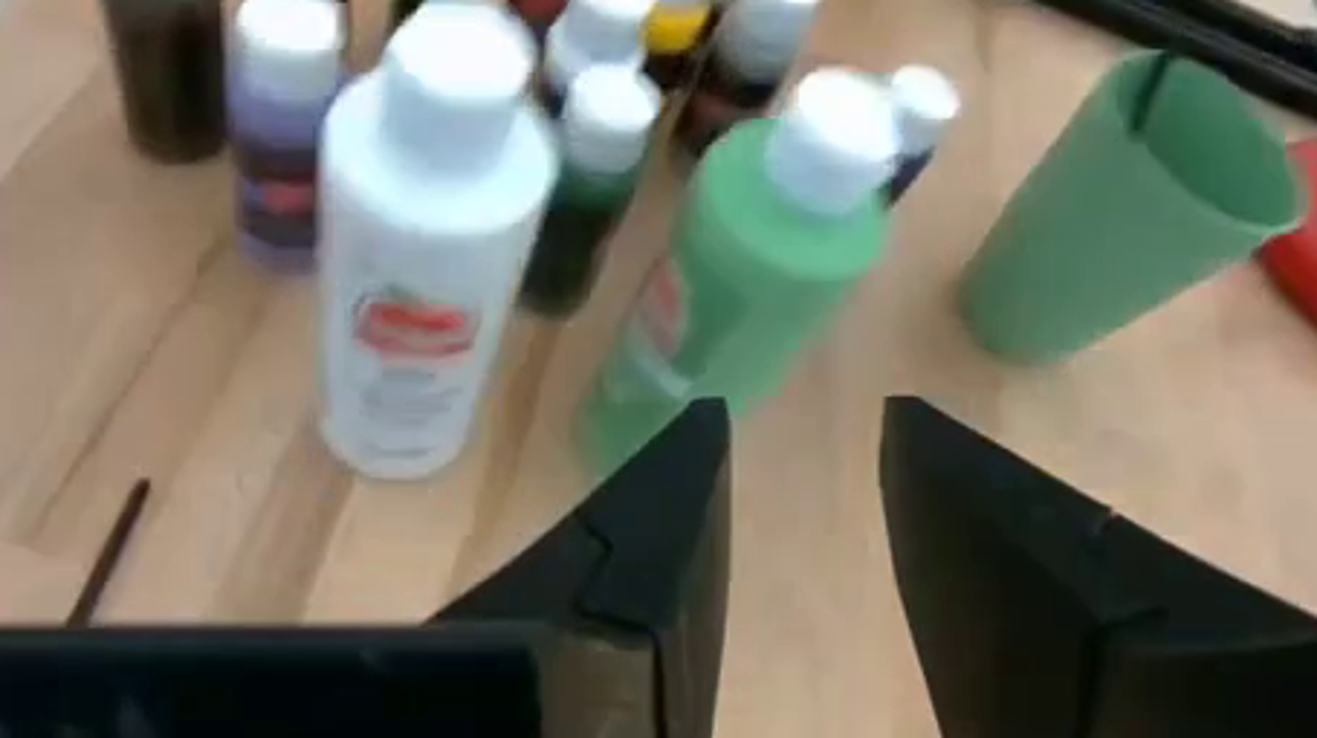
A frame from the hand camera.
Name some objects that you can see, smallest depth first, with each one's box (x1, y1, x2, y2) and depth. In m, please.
green paint bottle: [579, 69, 897, 475], 0.216 m
thin black stick: [67, 478, 151, 628], 0.245 m
small paint bottle: [521, 64, 660, 315], 0.271 m
green plastic cup: [958, 52, 1305, 362], 0.322 m
small paint bottle: [886, 64, 961, 205], 0.328 m

